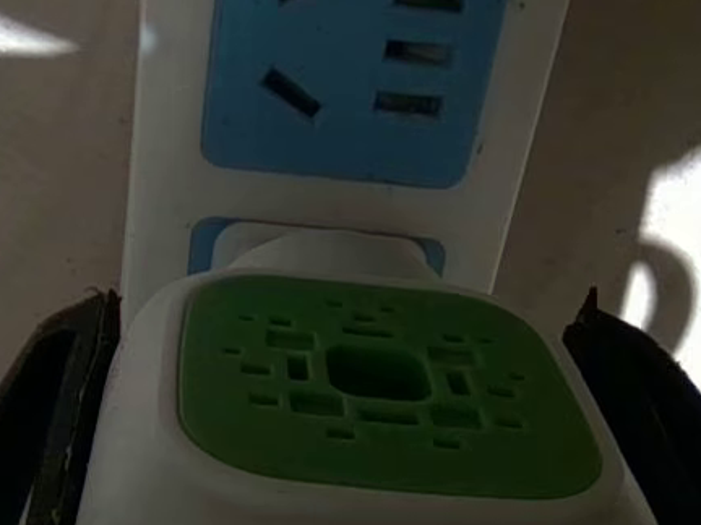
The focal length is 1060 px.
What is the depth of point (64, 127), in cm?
17.3
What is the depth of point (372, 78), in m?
0.116
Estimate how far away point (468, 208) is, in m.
0.124
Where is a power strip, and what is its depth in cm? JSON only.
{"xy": [349, 21], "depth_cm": 11.3}
